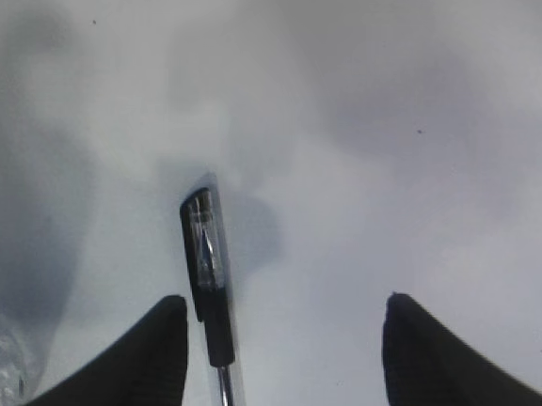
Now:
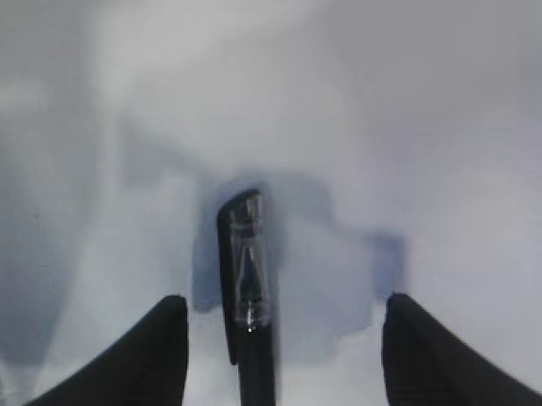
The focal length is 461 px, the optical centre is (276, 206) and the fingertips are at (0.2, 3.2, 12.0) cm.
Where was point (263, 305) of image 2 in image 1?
[218, 273]
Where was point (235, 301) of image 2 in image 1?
[197, 270]
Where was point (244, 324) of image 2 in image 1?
[205, 286]
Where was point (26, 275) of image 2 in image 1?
[40, 266]
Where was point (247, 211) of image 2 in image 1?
[201, 203]
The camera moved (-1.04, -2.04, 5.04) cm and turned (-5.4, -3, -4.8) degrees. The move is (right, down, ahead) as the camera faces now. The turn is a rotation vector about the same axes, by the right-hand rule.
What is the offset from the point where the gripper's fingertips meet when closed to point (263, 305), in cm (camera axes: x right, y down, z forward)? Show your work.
Match in image 1: (218, 273)
Lens distortion: small
With the camera's turn undone = (218, 273) rotated by (5.4, 3, 4.8) degrees = (239, 225)
Parallax in y = 225 − 305 = -80 px
Pixels from centre = 225 − 206 = 19 px
Depth = (focal length × move down − pixels from centre × move ahead) / parallax = (461 × (-2.04) − 19 × 5.04) / (-80) = (-940.44 − 95.76) / (-80) = -1036.2 / (-80) = 13.0 cm
Right of the camera = (x − centre x) × depth / focal length = (263 − 276) × 13.0 / 461 = -0.4 cm
Down from the camera = (y − centre y) × depth / focal length = (305 − 206) × 13.0 / 461 = 2.8 cm
From the fingertips = (right, down, depth) − fingertips = (-0.4, 2.8, 13.0) − (0.2, 3.2, 12.0) = (-0.6, -0.4, 1.0) cm
Between the fingers? maybe
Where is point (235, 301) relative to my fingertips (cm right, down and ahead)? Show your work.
Match in image 1: (197, 270)
Lens distortion: small
With the camera's turn undone = (197, 270) rotated by (5.4, 3, 4.8) degrees = (219, 220)
Parallax in y = 220 − 301 = -81 px
Pixels from centre = 220 − 206 = 14 px
Depth = (focal length × move down − pixels from centre × move ahead) / parallax = (461 × (-2.04) − 14 × 5.04) / (-81) = (-940.44 − 70.56) / (-81) = -1011 / (-81) = 12.5 cm
Right of the camera = (x − centre x) × depth / focal length = (235 − 276) × 12.5 / 461 = -1.1 cm
Down from the camera = (y − centre y) × depth / focal length = (301 − 206) × 12.5 / 461 = 2.6 cm
From the fingertips = (right, down, depth) − fingertips = (-1.1, 2.6, 12.5) − (0.2, 3.2, 12.0) = (-1.3, -0.6, 0.5) cm
Between the fingers? maybe
